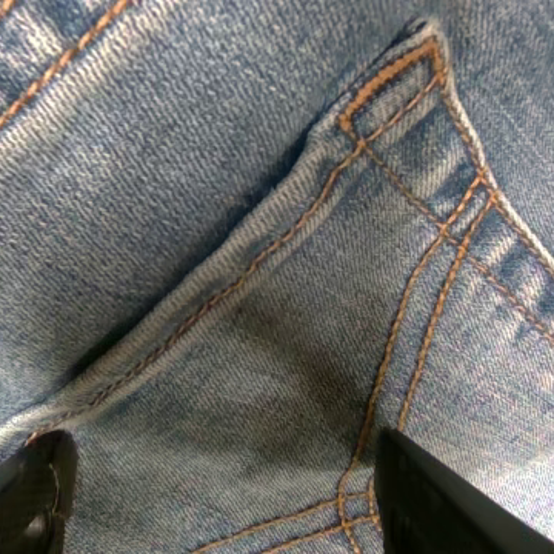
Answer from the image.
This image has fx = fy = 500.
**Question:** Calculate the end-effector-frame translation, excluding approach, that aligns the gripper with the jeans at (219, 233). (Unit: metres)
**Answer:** left 0.000 m, up 0.037 m

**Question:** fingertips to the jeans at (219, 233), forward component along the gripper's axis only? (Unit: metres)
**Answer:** around 0.020 m

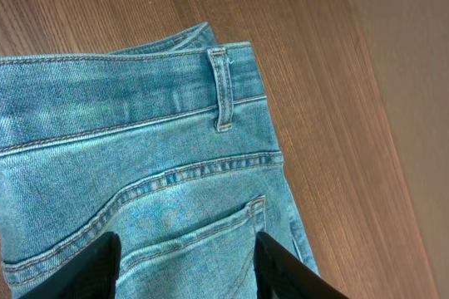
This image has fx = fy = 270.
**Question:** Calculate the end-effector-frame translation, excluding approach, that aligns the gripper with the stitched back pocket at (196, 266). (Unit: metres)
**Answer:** right 0.007 m, down 0.098 m

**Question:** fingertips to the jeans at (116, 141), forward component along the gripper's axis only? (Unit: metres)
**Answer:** around 0.097 m

